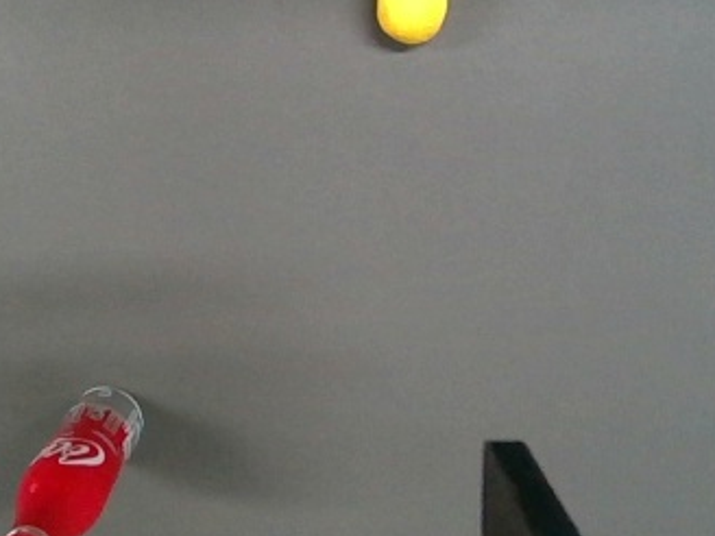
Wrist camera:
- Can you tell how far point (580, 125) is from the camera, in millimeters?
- Approximately 584 mm
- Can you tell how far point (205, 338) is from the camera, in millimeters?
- Approximately 609 mm
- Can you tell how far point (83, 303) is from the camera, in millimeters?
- Approximately 597 mm
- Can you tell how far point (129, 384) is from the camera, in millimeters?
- Approximately 615 mm
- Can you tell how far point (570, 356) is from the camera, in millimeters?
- Approximately 628 mm
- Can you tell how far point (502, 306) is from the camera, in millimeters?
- Approximately 615 mm
